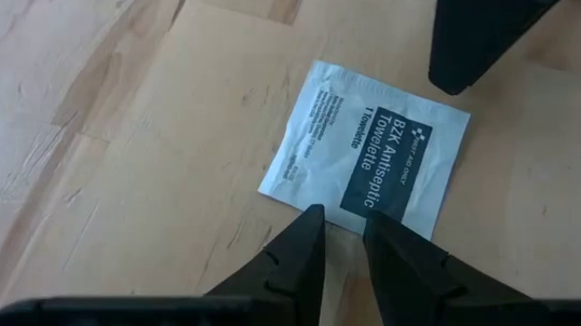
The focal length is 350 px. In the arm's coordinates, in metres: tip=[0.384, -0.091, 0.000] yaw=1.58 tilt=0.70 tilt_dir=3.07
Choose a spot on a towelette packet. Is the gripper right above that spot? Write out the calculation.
Towelette packet: at (365, 147)
Going straight down, the gripper lands at: (344, 224)
Offset right in the picture ≈ 0.005 m
Offset up in the picture ≈ 0.022 m
Picture right, in the arm's axes = (cos(yaw), sin(yaw)) = (cos(1.58), sin(1.58)) = (-0.009, 1.000)
Picture up, in the arm's axes = (-sin(yaw), cos(yaw)) = (-1.000, -0.009)
Move = offset right · picture right + offset up · picture up = 0.005 · (-0.009, 1.000) + 0.022 · (-1.000, -0.009) = (-0.022, 0.005) m
Goal = tip + move = (0.384, -0.091) + (-0.022, 0.005) = (0.362, -0.086) m
Length of the move = √((-0.022)² + 0.005²) = 0.023 m
Lined up (within 0.02 m)? 0.023 ≥ 0.02, so no
